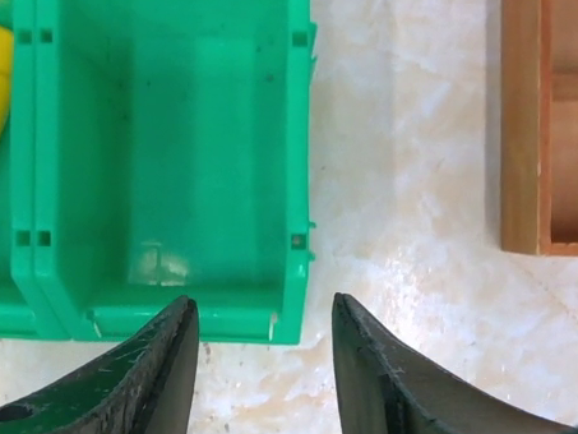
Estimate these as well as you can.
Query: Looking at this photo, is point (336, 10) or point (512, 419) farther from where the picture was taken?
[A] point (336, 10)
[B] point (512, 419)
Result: A
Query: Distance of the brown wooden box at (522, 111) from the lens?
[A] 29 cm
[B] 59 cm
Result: A
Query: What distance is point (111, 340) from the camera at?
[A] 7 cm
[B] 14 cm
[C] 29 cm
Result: C
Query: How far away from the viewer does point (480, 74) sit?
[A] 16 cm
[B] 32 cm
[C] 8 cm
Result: B
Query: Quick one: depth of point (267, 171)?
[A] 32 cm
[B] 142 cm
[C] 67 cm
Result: A
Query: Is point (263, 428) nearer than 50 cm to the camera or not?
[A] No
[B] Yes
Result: B
